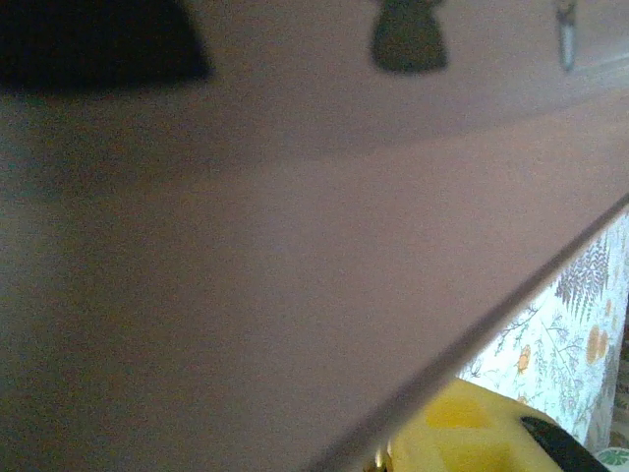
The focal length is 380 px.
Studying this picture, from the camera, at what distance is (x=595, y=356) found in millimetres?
384

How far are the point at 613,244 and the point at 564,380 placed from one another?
0.17 m

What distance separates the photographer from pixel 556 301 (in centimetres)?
29.3

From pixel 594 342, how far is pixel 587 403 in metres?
0.06

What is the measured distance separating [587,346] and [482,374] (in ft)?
0.72

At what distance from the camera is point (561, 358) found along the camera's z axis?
0.31m

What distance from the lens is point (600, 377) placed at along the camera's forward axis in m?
0.41

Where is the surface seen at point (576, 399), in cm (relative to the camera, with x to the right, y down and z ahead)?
(24.1, 15.2, 35.3)

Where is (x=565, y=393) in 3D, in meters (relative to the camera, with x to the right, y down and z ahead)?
(0.215, 0.136, 0.328)

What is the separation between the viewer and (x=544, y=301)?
0.903 ft

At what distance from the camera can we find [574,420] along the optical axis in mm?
354

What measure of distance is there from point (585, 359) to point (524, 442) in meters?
0.39

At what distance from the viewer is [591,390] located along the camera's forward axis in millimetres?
386

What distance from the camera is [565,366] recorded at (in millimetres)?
322

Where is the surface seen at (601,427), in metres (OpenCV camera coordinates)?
(0.322, 0.216, 0.429)

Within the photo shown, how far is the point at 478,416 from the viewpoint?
6.3 centimetres
